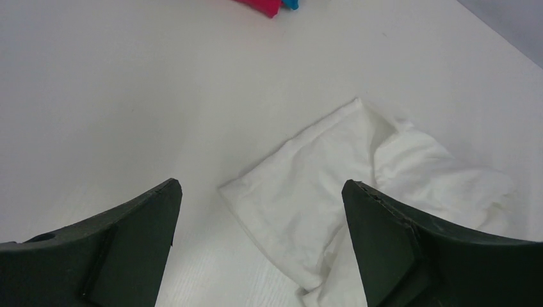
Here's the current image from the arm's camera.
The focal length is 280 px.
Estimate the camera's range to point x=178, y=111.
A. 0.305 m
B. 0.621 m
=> A. 0.305 m
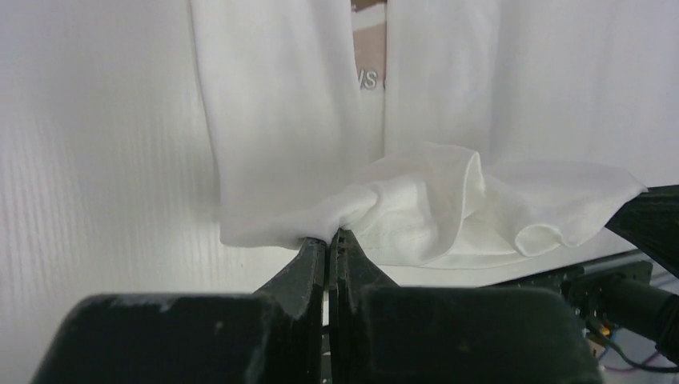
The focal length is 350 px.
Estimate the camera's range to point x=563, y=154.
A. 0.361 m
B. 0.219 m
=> A. 0.361 m
